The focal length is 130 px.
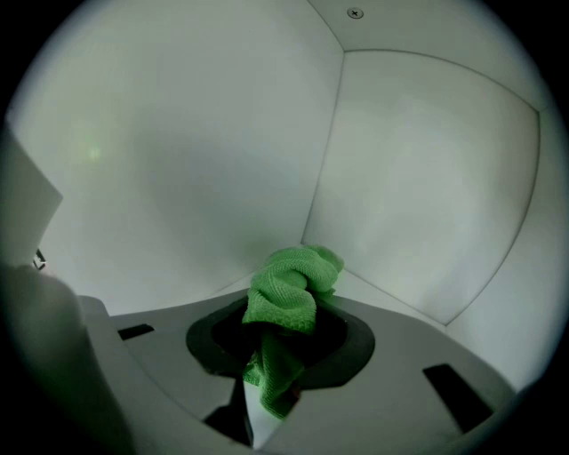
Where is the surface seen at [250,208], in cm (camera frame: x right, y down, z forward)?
(-3.0, -1.4, 11.1)

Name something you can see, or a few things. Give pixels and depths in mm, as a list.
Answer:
- bunched green cloth (288, 292): 81 mm

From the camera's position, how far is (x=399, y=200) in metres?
0.115

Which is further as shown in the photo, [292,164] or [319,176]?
[319,176]

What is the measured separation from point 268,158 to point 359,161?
100 mm

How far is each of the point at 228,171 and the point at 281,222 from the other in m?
0.082

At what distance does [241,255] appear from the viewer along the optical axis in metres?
0.126

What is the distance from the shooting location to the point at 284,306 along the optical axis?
0.258 ft

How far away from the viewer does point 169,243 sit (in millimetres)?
70

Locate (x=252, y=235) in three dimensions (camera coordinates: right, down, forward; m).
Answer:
(-0.031, 0.010, 0.127)

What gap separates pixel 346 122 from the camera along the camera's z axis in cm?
12.3

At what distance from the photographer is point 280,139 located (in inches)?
3.94

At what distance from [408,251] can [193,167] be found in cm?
20.8

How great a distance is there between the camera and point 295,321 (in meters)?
0.071

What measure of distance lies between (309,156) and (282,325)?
15.2cm

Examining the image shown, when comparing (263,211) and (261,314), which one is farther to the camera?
(263,211)

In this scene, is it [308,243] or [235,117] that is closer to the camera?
[235,117]

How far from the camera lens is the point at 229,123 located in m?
0.067
